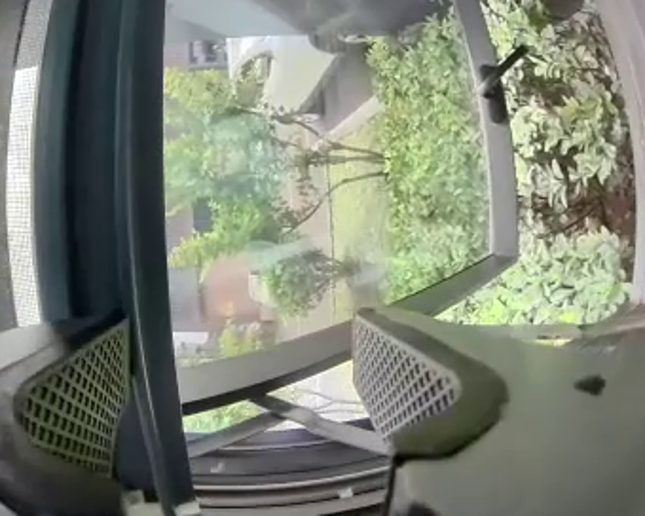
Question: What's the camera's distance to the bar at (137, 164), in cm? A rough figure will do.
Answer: 8

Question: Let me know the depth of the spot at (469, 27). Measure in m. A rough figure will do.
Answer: 0.48

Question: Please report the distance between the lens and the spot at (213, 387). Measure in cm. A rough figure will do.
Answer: 22

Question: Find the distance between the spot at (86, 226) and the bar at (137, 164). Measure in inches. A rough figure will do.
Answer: 1

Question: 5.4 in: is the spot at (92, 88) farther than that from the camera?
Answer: nope

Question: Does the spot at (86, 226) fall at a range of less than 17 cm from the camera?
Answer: yep

